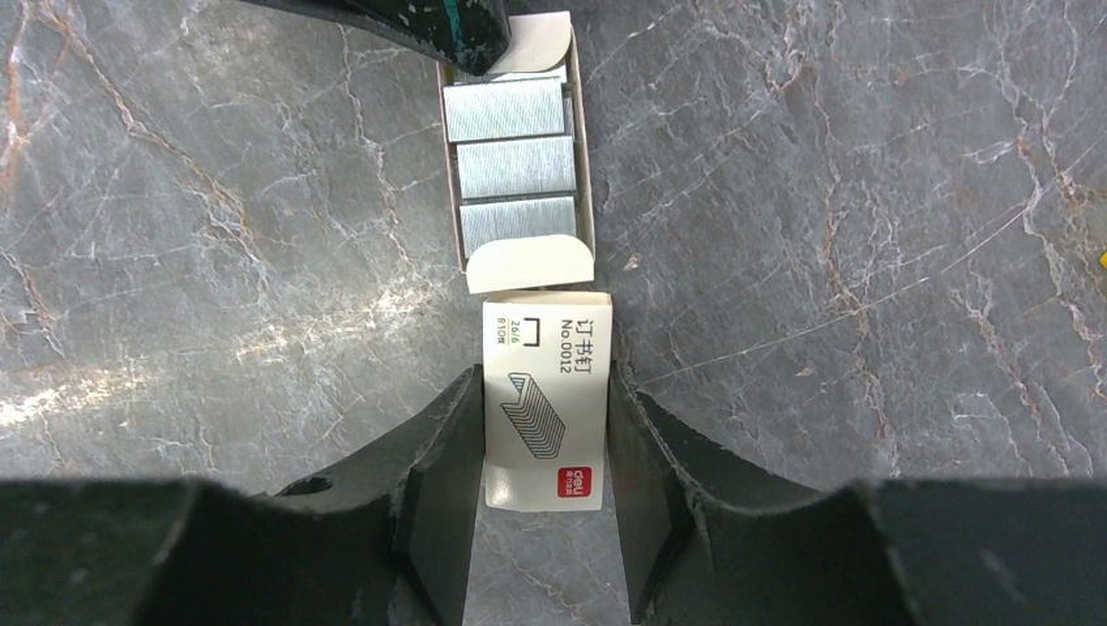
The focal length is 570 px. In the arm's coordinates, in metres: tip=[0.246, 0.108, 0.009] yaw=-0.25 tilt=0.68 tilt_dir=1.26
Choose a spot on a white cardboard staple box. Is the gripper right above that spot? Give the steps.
White cardboard staple box: pixel (547, 326)
Going straight down, the gripper lands at: (544, 378)
Gap right in the picture ≈ 0.001 m
Gap up in the picture ≈ 0.018 m
Picture right, in the arm's axes = (cos(yaw), sin(yaw)) = (cos(-0.25), sin(-0.25)) = (0.969, -0.247)
Picture up, in the arm's axes = (-sin(yaw), cos(yaw)) = (0.247, 0.969)
Move = gap right · picture right + gap up · picture up = 0.001 · (0.969, -0.247) + 0.018 · (0.247, 0.969) = (0.005, 0.017) m
Goal = tip + move = (0.246, 0.108) + (0.005, 0.017) = (0.251, 0.125) m
Length of the move = √(0.005² + 0.017²) = 0.018 m
Lined up (within 0.02 m)? 0.018 < 0.02, so yes
